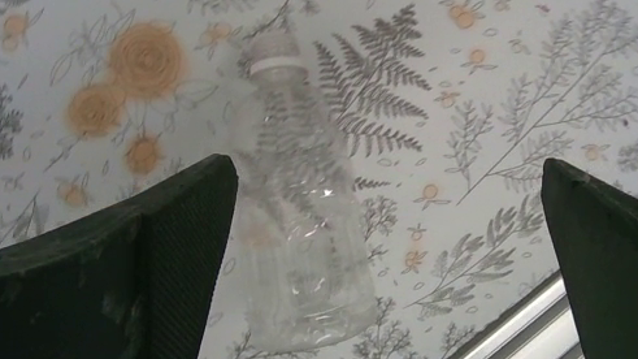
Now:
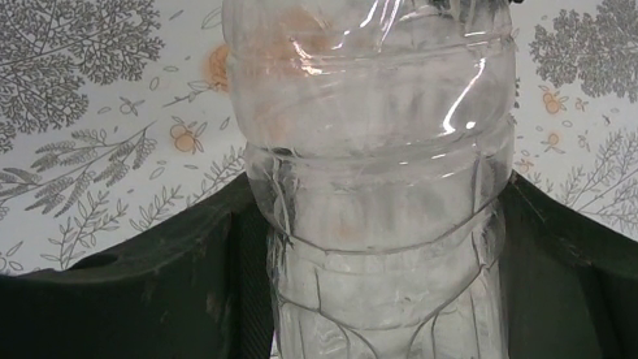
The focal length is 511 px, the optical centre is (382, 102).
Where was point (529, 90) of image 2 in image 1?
[429, 12]
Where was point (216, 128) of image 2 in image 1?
[97, 174]
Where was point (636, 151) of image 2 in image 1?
[595, 32]
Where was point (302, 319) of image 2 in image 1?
moved
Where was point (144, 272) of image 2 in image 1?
on the gripper
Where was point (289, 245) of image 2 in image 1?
moved
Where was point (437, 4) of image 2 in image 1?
moved
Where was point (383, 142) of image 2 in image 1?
moved
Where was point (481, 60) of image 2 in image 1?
moved
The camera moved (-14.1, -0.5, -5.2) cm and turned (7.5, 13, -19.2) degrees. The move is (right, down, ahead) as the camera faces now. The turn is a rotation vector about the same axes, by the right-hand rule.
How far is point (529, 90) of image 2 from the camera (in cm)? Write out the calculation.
Match in image 1: (429, 12)
Lens distortion: small
Without the rotation = (429, 12) rotated by (-7.5, -13, 19.2) degrees = (330, 80)
Parallax in x = 330 - 529 = -199 px
Pixels from centre = 330 - 382 = -52 px
Depth = (focal length · move right - pixels from centre · move ahead) / parallax = (511 · (-14.1) - (-52) · (-5.2)) / (-199) = (-7205.1 - 270.4) / (-199) = -7475.5 / (-199) = 37.6 cm
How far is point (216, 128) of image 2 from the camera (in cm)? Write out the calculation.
Match in image 1: (97, 174)
Lens distortion: small
Without the rotation = (97, 174) rotated by (-7.5, -13, 19.2) degrees = (-108, 122)
Parallax in x = -108 - 216 = -324 px
Pixels from centre = -108 - 382 = -490 px
Depth = (focal length · move right - pixels from centre · move ahead) / parallax = (511 · (-14.1) - (-490) · (-5.2)) / (-324) = (-7205.1 - 2548) / (-324) = -9753.1 / (-324) = 30.1 cm
